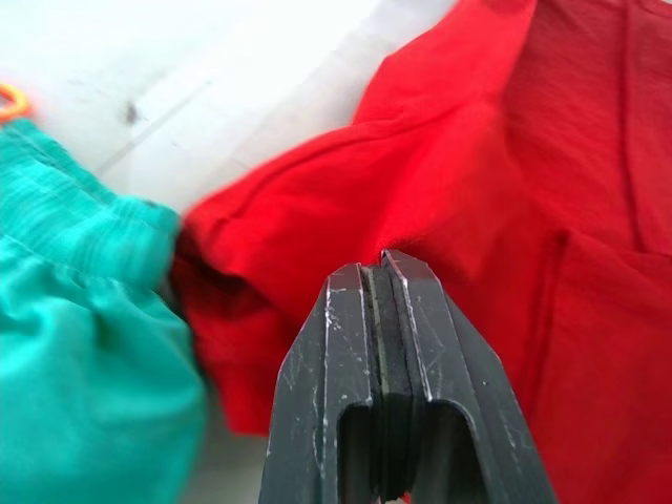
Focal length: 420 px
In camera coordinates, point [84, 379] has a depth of 0.09 m.
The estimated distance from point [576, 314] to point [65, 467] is 0.16 m.
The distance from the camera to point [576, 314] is 0.15 m.
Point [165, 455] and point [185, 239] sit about 0.06 m from each other.
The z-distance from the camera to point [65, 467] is 0.09 m.
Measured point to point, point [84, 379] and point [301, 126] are 0.15 m apart.
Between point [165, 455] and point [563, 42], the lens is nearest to point [165, 455].
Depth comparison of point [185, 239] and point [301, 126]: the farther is point [301, 126].
